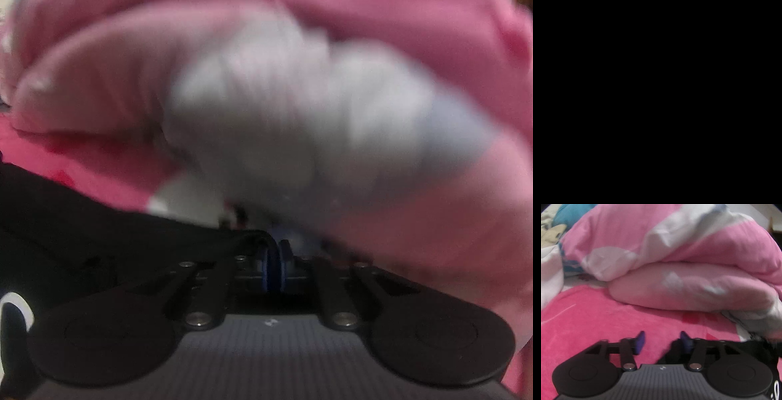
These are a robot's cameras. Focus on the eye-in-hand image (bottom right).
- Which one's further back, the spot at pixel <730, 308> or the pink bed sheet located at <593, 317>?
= spot at pixel <730, 308>
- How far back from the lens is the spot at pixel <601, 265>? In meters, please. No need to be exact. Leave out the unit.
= 0.19
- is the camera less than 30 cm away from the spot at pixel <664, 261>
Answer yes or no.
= Yes.
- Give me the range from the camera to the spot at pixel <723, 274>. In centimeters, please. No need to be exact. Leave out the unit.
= 18
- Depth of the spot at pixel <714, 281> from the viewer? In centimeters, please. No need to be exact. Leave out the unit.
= 18
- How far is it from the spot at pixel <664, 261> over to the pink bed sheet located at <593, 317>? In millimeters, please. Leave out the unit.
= 152
